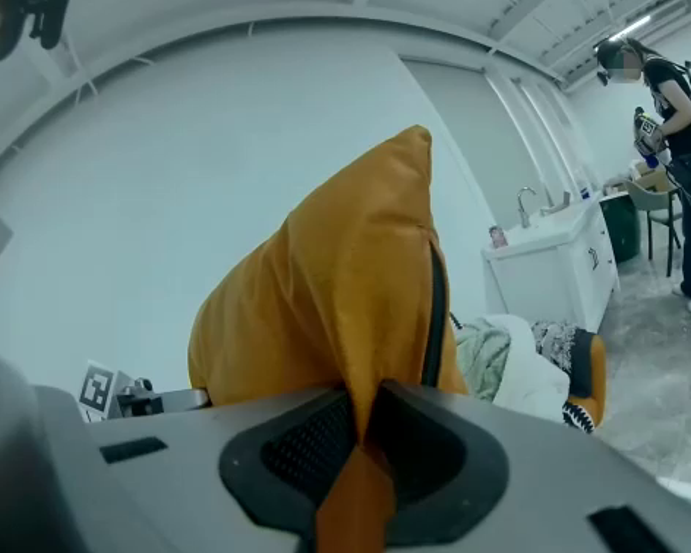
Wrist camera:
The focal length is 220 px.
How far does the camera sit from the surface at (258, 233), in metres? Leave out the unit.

0.880

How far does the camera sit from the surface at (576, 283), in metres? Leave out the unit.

0.697

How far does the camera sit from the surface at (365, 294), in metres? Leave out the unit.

0.106

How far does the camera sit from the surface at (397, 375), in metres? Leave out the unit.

0.104

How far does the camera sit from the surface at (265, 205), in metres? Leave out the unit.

0.897

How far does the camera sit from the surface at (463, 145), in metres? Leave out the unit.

1.483

